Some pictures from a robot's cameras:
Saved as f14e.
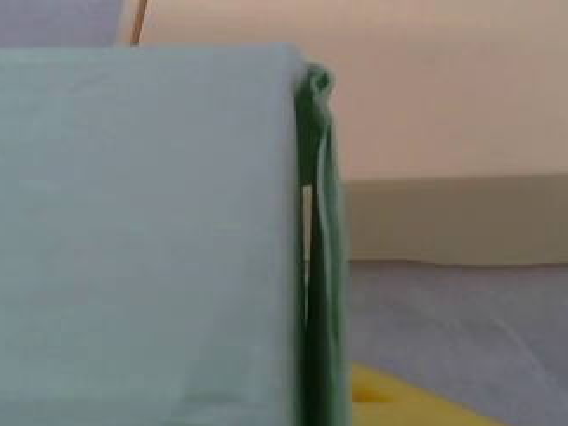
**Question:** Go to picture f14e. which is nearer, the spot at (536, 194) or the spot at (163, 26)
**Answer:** spot at (536, 194)

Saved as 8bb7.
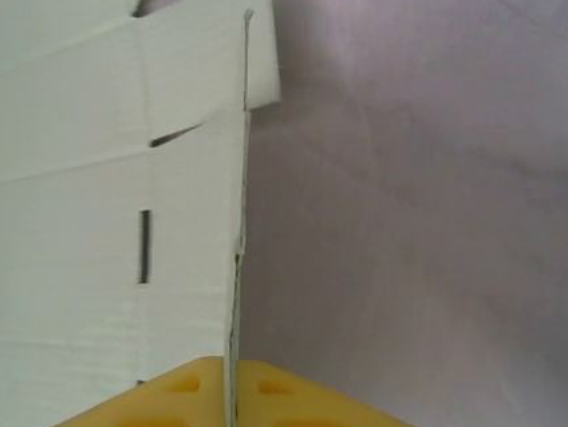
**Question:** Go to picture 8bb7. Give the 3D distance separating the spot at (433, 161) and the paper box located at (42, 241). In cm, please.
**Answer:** 12.3

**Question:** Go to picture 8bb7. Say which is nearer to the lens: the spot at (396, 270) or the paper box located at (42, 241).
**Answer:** spot at (396, 270)

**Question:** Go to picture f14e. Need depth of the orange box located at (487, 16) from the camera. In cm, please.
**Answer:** 13.0

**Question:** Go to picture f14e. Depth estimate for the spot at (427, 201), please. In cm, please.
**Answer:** 12.7

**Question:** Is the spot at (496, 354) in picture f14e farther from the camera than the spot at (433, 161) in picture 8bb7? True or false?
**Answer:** true

